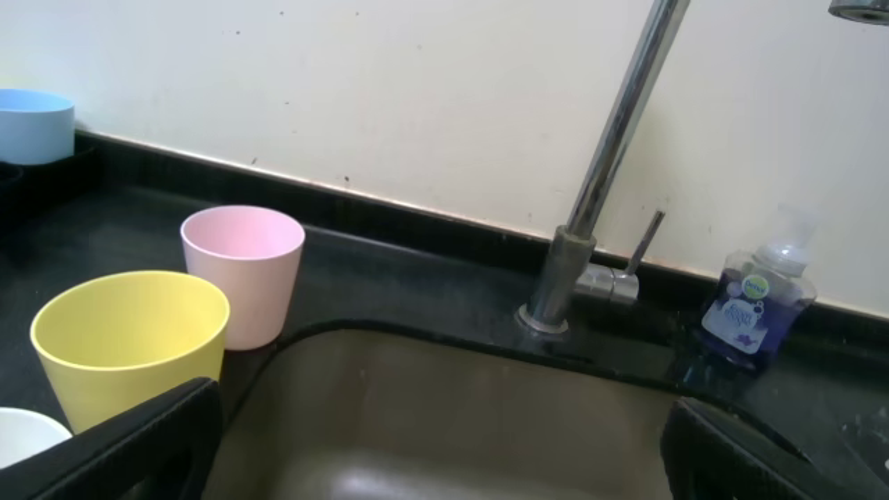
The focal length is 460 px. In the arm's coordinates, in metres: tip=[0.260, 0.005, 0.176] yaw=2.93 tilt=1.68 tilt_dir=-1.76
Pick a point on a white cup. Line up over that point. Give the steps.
White cup: at (21, 434)
Going straight down, the gripper lands: below the image
Offset right in the image ≈ -0.192 m
Offset up in the image ≈ 0.070 m
Image right, in the arm's axes = (cos(yaw), sin(yaw)) = (cos(2.93), sin(2.93)) = (-0.978, 0.210)
Image up, in the arm's axes = (-sin(yaw), cos(yaw)) = (-0.210, -0.978)
Move = offset right * image right + offset up * image up = -0.192 * (-0.978, 0.210) + 0.070 * (-0.210, -0.978) = (0.173, -0.109) m
New position = tip + move = (0.260, 0.005) + (0.173, -0.109) = (0.433, -0.104) m
Length of the move = sqrt(0.173^2 + (-0.109)^2) = 0.204 m
Lined up to begin with (within 0.02 m)? 0.204 >= 0.02, so no
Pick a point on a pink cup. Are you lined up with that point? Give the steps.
Pink cup: at (243, 272)
Going straight down, the gripper lands: below the image
Offset right in the image ≈ -0.120 m
Offset up in the image ≈ 0.159 m
Image right, in the arm's axes = (cos(yaw), sin(yaw)) = (cos(2.93), sin(2.93)) = (-0.978, 0.210)
Image up, in the arm's axes = (-sin(yaw), cos(yaw)) = (-0.210, -0.978)
Move = offset right * image right + offset up * image up = -0.120 * (-0.978, 0.210) + 0.159 * (-0.210, -0.978) = (0.084, -0.181) m
New position = tip + move = (0.260, 0.005) + (0.084, -0.181) = (0.344, -0.176) m
Length of the move = sqrt(0.084^2 + (-0.181)^2) = 0.200 m
Lined up (within 0.02 m)? 0.200 >= 0.02, so no
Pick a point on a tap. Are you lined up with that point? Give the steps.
Tap: at (611, 154)
Going straight down, the gripper lands: below the image
Offset right in the image ≈ 0.122 m
Offset up in the image ≈ 0.309 m
Image right, in the arm's axes = (cos(yaw), sin(yaw)) = (cos(2.93), sin(2.93)) = (-0.978, 0.210)
Image up, in the arm's axes = (-sin(yaw), cos(yaw)) = (-0.210, -0.978)
Move = offset right * image right + offset up * image up = 0.122 * (-0.978, 0.210) + 0.309 * (-0.210, -0.978) = (-0.184, -0.277) m
New position = tip + move = (0.260, 0.005) + (-0.184, -0.277) = (0.076, -0.272) m
Length of the move = sqrt((-0.184)^2 + (-0.277)^2) = 0.333 m
Lined up (within 0.02 m)? 0.333 >= 0.02, so no
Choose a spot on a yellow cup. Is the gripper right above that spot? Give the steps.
Yellow cup: at (131, 347)
Going straight down, the gripper lands: below the image
Offset right in the image ≈ -0.163 m
Offset up in the image ≈ 0.113 m
Image right, in the arm's axes = (cos(yaw), sin(yaw)) = (cos(2.93), sin(2.93)) = (-0.978, 0.210)
Image up, in the arm's axes = (-sin(yaw), cos(yaw)) = (-0.210, -0.978)
Move = offset right * image right + offset up * image up = -0.163 * (-0.978, 0.210) + 0.113 * (-0.210, -0.978) = (0.136, -0.145) m
New position = tip + move = (0.260, 0.005) + (0.136, -0.145) = (0.396, -0.140) m
Length of the move = sqrt(0.136^2 + (-0.145)^2) = 0.199 m
Lined up (within 0.02 m)? 0.199 >= 0.02, so no
